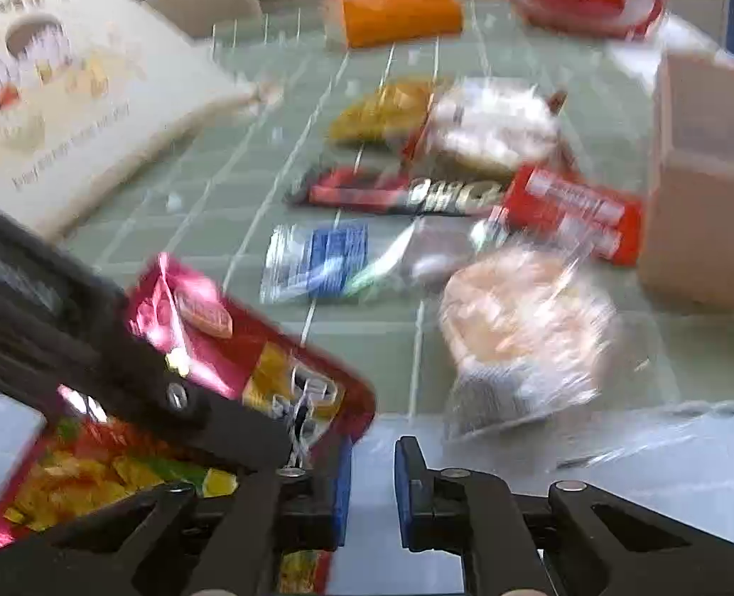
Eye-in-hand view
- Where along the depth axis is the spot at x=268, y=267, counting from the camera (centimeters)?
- 27.3 centimetres
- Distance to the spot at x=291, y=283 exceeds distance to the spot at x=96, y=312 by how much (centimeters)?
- 15.9 centimetres
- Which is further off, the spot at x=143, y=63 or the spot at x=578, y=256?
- the spot at x=143, y=63
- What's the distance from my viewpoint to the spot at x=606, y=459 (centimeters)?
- 16.4 centimetres
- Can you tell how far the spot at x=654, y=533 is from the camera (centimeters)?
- 6.7 centimetres
